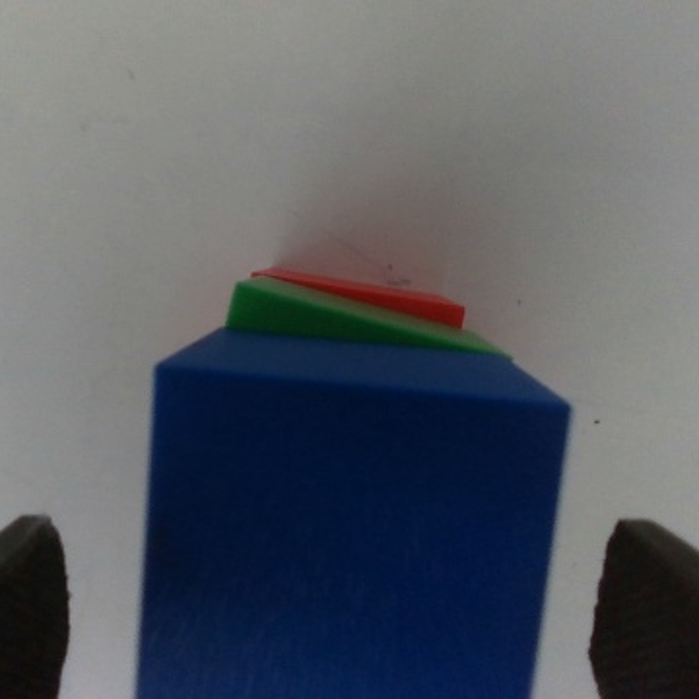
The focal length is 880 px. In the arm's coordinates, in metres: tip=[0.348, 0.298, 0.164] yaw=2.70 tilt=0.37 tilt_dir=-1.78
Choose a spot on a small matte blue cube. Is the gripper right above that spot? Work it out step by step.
Small matte blue cube: pixel (356, 459)
Where the gripper would land: (327, 564)
Gap right in the picture ~ 0.004 m
Gap up in the picture ~ 0.016 m
Picture right, in the arm's axes = (cos(yaw), sin(yaw)) = (cos(2.70), sin(2.70)) = (-0.904, 0.427)
Picture up, in the arm's axes = (-sin(yaw), cos(yaw)) = (-0.427, -0.904)
Move = gap right * picture right + gap up * picture up = 0.004 * (-0.904, 0.427) + 0.016 * (-0.427, -0.904) = (-0.010, -0.013) m
Goal = tip + move = (0.348, 0.298) + (-0.010, -0.013) = (0.338, 0.285) m
Distance to move = sqrt((-0.010)**2 + (-0.013)**2) = 0.016 m
Lined up (within 0.02 m)? 0.016 < 0.02, so yes
